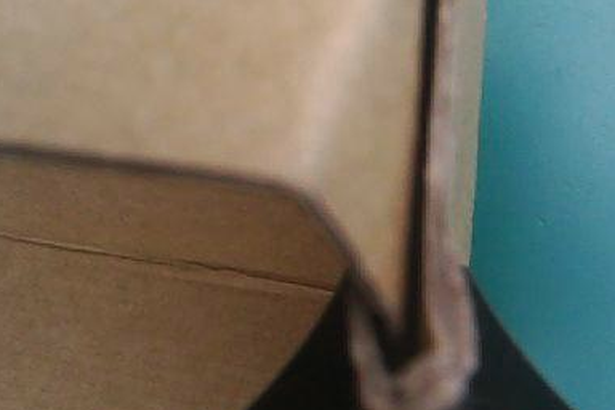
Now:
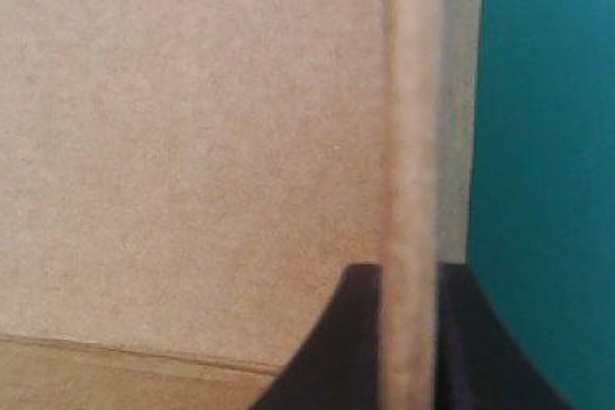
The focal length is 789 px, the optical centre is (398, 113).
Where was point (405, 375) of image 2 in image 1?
moved
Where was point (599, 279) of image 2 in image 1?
out of view
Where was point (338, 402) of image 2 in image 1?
on the gripper
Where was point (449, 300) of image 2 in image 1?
on the gripper
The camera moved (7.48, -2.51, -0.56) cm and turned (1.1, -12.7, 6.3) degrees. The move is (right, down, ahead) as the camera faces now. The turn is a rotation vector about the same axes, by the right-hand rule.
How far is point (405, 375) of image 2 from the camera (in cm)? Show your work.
Same point in image 1: it moved, so can't triangulate
Depth ≈ 9.2 cm
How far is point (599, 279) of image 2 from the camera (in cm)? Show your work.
Same point in image 1: out of view, so can't triangulate
Depth ≈ 26.2 cm
